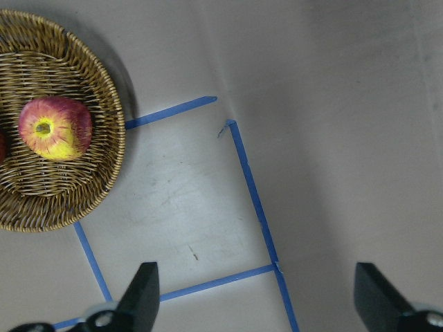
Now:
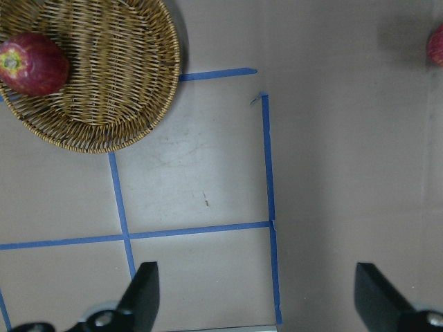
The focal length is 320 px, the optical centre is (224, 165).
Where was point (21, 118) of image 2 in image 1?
out of view
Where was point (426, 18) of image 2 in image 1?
out of view
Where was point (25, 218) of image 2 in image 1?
out of view
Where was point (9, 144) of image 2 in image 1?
out of view
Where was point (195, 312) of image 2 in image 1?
out of view
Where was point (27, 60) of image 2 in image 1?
out of view
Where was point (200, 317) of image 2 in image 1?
out of view
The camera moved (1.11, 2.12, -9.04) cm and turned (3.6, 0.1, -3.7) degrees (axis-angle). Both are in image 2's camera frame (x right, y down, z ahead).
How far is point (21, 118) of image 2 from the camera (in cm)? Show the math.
Match in image 1: out of view, so can't triangulate
Estimated depth ≈ 44.0 cm
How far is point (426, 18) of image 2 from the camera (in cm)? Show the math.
Match in image 1: out of view, so can't triangulate
Estimated depth ≈ 45.6 cm
